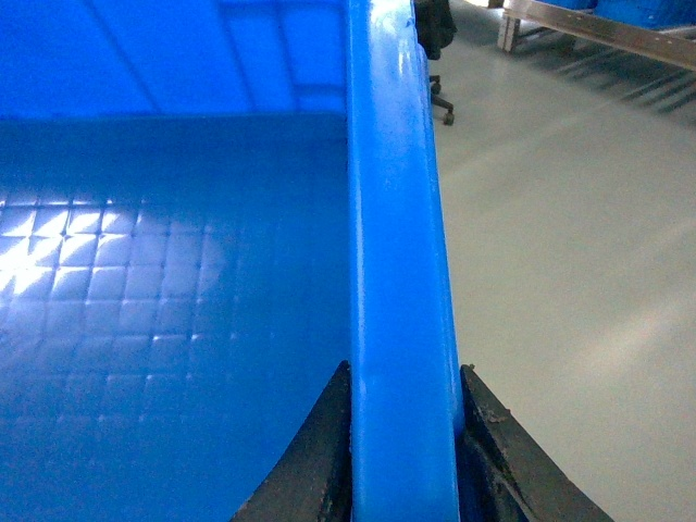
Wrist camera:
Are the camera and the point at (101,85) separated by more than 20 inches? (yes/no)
no
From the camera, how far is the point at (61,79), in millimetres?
approximately 259 millimetres
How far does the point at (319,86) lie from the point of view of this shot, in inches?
approximately 10.2 inches
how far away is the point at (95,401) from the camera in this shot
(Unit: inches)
approximately 8.8 inches
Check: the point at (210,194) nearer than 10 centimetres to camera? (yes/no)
no
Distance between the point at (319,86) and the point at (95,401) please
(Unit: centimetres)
approximately 21.4 centimetres
